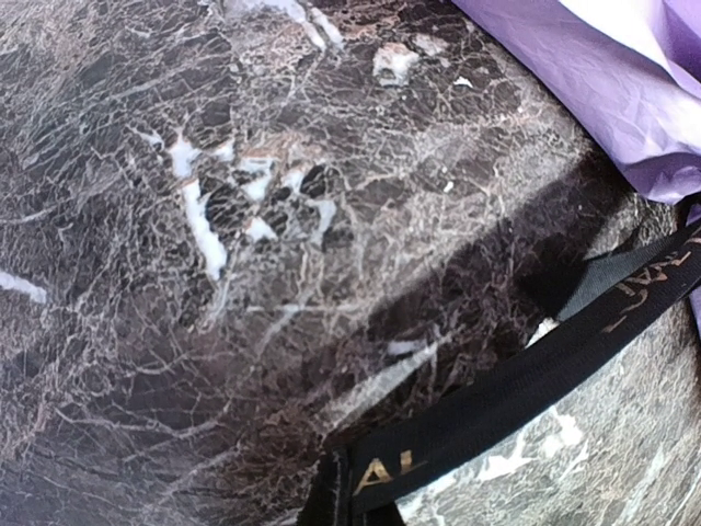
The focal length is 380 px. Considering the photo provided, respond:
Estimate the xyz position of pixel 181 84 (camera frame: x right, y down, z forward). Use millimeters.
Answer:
(-45, -51, 91)

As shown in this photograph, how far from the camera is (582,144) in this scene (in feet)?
0.357

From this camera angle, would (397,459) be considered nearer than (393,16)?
Yes

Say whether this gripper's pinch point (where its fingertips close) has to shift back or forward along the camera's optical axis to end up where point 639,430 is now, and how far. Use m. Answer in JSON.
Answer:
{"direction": "forward", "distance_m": 0.019}

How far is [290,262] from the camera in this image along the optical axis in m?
0.095

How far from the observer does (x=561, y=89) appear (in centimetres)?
9.6

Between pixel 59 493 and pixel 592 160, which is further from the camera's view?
pixel 592 160

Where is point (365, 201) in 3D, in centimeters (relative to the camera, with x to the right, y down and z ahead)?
(0.6, -1.7, 9.8)

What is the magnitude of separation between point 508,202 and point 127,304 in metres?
0.112

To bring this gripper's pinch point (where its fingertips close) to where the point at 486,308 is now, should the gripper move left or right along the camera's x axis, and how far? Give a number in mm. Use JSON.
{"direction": "right", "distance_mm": 39}

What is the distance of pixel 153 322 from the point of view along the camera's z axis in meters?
0.089

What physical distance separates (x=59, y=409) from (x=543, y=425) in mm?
152

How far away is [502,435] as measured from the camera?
69 millimetres

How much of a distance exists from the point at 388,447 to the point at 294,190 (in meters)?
0.069

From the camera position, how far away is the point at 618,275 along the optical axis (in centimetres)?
10.7

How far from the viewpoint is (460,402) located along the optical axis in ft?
0.290

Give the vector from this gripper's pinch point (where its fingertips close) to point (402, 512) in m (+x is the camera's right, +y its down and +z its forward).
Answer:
(0.016, 0.022, 0.005)

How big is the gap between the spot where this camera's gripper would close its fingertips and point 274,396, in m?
0.028

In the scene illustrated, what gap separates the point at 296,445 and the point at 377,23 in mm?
126

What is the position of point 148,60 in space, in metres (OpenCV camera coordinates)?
(-0.057, -0.060, 0.090)

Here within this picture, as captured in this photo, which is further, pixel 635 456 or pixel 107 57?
pixel 635 456

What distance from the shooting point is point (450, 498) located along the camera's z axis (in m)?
0.099

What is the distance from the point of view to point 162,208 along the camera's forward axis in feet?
0.297

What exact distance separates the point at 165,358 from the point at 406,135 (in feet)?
0.293

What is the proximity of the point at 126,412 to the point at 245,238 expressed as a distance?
0.060m
